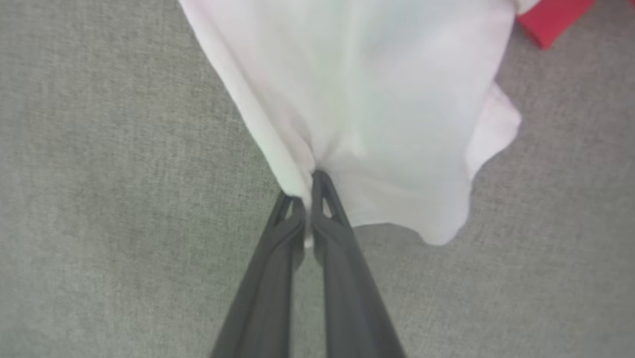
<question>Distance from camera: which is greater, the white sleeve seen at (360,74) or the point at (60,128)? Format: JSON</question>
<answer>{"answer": "point at (60,128)"}</answer>
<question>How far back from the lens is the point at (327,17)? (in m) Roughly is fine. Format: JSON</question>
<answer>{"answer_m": 0.09}</answer>
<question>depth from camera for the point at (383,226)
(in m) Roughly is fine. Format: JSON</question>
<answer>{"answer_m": 0.11}</answer>
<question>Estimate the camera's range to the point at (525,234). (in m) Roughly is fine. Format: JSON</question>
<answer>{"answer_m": 0.11}</answer>
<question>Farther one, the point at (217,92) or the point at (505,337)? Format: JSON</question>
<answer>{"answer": "point at (505,337)"}</answer>
